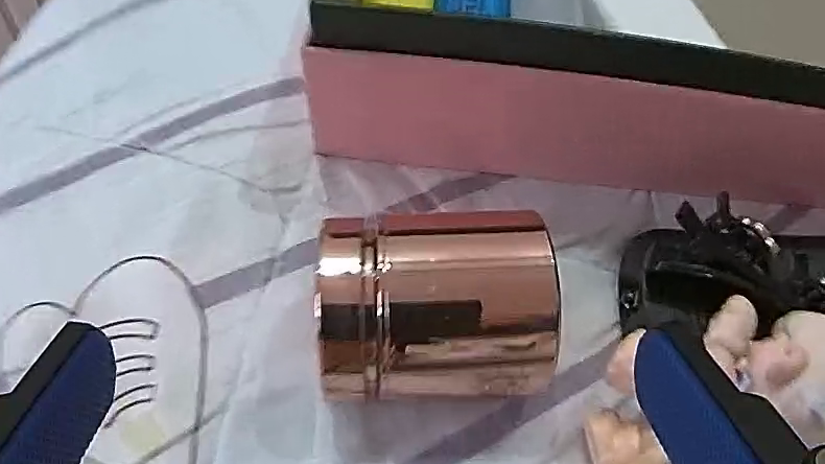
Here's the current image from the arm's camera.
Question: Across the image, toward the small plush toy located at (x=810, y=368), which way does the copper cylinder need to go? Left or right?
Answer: right

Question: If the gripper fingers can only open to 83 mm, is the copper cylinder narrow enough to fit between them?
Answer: yes

